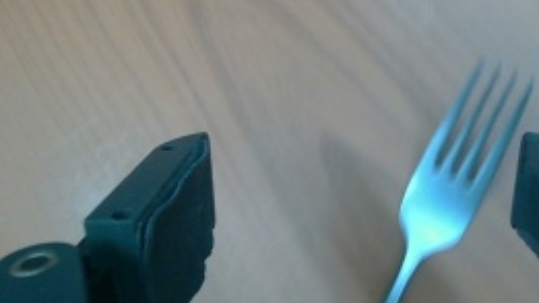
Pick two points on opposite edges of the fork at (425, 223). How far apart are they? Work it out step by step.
True span ≈ 2.1 cm
Opposite edges: (401, 211), (458, 240)
Span in pixels = √((458 − 401)² + (240 − 211)²) = 64 px
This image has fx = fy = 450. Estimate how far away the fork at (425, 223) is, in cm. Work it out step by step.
Distance = focal length × true span / span in pixels = 450 × 2.1 / 64 = 14.8 cm
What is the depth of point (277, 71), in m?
0.176
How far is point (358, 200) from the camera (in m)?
0.160
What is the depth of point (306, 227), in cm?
16.0
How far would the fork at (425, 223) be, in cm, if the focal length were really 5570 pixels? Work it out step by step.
Distance = focal length × true span / span in pixels = 5570 × 2.1 / 64 = 182.8 cm
